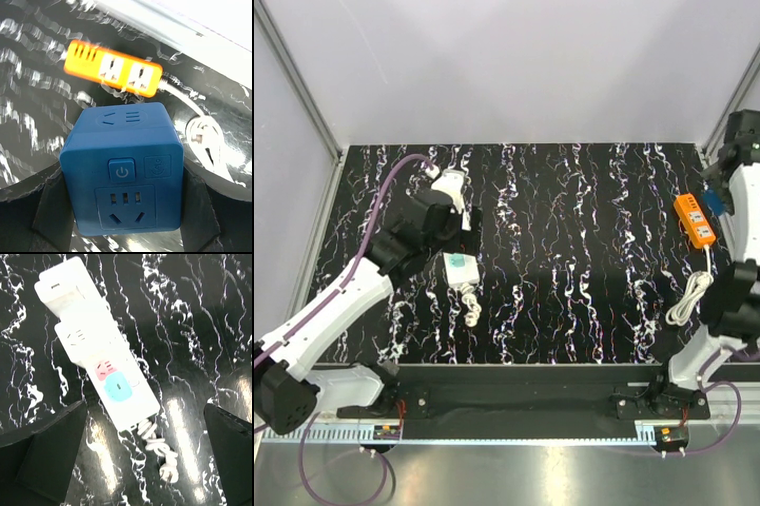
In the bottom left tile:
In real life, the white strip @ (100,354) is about 31.0 cm long.
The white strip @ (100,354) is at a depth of 29.5 cm.
